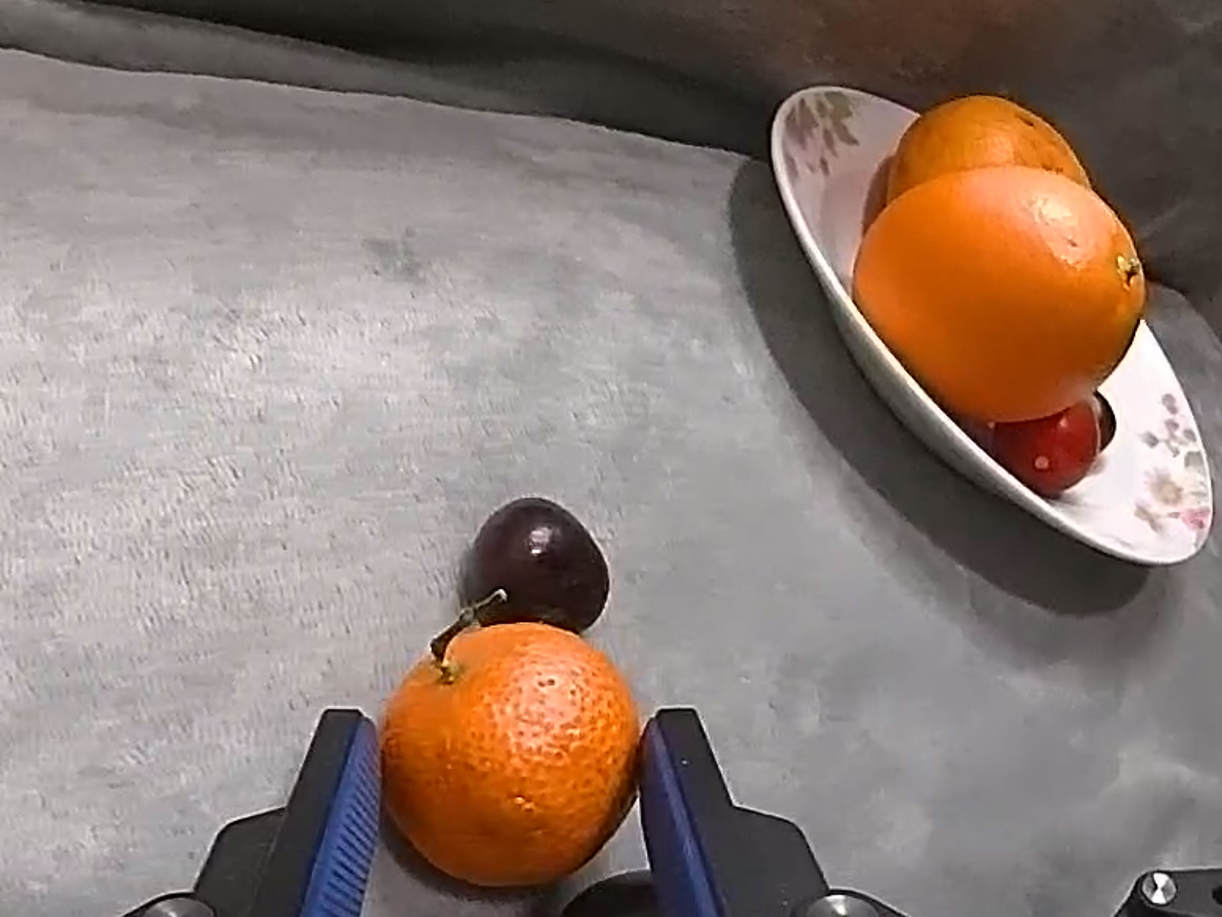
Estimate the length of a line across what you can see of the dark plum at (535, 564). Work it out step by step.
Real span ≈ 2.4 cm
Edge pixels: (461, 561), (607, 568)
Span in pixels = sqrt((607 - 461)^2 + (568 - 561)^2) = 146 px
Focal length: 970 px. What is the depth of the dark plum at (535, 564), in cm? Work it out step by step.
Depth = focal length * real span / span in pixels = 970 * 2.4 / 146 = 15.9 cm
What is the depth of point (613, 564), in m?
0.175
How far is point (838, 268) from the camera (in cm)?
25.2
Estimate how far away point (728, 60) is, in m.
0.252
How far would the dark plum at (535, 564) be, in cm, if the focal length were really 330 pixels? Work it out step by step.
Depth = focal length * real span / span in pixels = 330 * 2.4 / 146 = 5.4 cm
